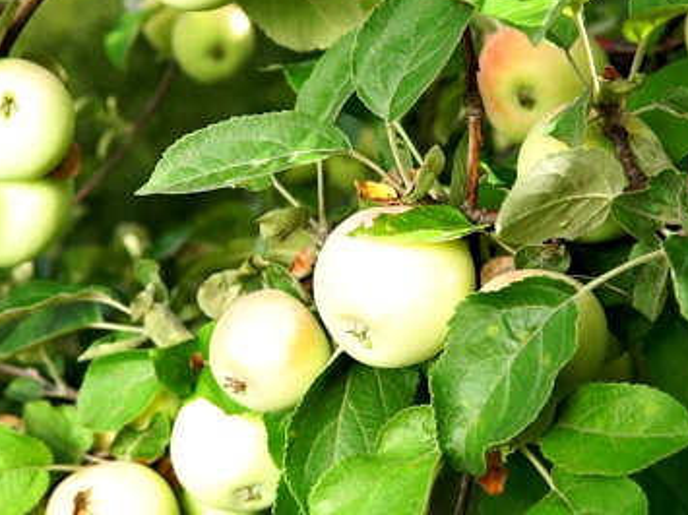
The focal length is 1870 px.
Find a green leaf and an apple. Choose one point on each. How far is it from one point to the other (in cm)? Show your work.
Green leaf: at (243, 151), depth ~ 75.4 cm
Apple: at (388, 293), depth ~ 70.9 cm
Gap in the image plane ~ 7.8 cm
Depth gap = 75.4 - 70.9 = 4.5 cm
Distance = sqrt(gap in the image plane**2 + depth gap**2) = sqrt(7.8**2 + 4.5**2) = 9.0 cm
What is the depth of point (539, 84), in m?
0.888
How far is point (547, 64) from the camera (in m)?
0.887
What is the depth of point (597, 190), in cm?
70.0
